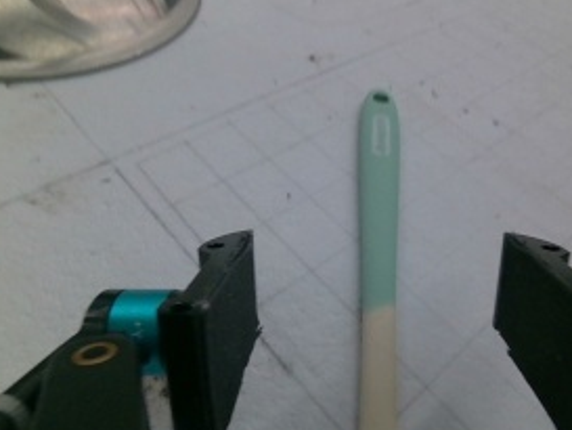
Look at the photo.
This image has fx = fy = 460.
Can I get the width of the mint green handle? Use a full sentence.

To fit around the mint green handle, the fingers should spread 0.014 m.

What's the distance from my viewpoint to the mint green handle? Use a full sentence.

Measured from the camera, the mint green handle is 0.183 m away.

